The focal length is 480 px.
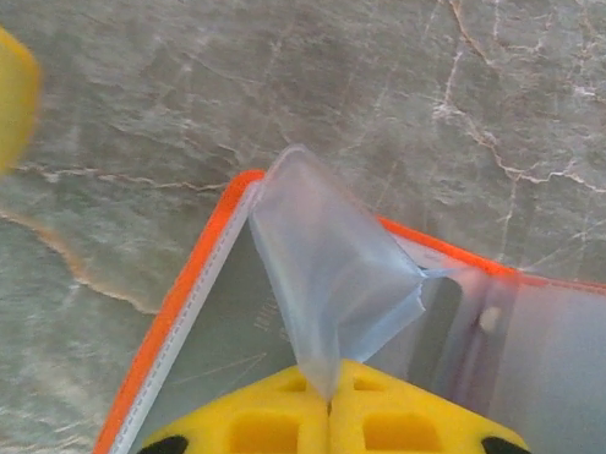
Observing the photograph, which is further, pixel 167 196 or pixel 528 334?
pixel 167 196

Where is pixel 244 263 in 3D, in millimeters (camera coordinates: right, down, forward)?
(-15, 9, 124)

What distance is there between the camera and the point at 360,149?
0.419ft

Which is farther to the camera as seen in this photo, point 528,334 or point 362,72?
point 362,72

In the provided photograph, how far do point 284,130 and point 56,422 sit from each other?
0.091m

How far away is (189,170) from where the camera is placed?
5.16 inches

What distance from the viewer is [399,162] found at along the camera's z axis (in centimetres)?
12.6

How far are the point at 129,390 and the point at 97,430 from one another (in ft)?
0.036

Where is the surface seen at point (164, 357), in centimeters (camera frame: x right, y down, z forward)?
(-3.3, 3.2, 12.0)

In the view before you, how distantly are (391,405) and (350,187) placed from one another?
0.065 meters

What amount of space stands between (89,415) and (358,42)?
0.120m

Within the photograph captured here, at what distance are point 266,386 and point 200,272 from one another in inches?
1.97

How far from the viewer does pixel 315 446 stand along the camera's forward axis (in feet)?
0.208

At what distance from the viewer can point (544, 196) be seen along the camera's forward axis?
120 millimetres

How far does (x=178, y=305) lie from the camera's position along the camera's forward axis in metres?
0.123

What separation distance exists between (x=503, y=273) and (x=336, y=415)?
0.218 ft

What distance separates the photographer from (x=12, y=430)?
12.0cm

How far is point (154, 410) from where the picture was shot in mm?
117

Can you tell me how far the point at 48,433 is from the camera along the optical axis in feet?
0.389

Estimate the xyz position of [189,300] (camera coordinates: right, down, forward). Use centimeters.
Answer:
(-2.8, 1.8, 12.3)
